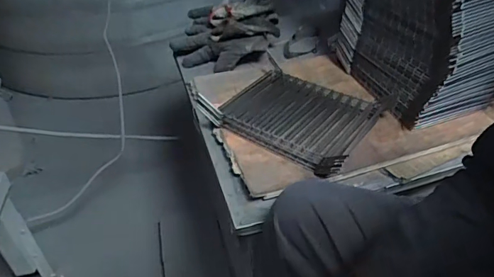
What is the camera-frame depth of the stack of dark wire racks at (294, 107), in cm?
82.7
